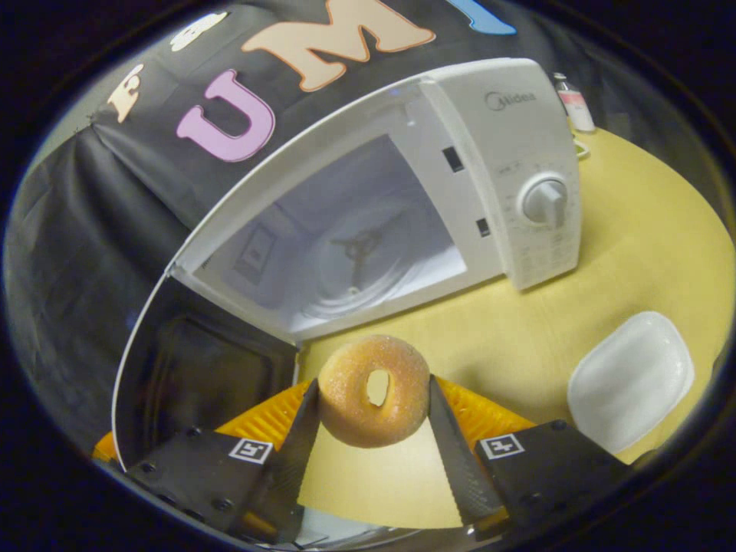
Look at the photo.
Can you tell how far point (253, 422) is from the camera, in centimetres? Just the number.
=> 8.3
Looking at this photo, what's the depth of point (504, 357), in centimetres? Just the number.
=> 22.8
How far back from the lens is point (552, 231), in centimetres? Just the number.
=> 18.2
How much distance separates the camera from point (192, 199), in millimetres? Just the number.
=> 683
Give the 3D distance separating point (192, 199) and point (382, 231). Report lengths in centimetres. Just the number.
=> 74.8
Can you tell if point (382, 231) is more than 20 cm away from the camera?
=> Yes
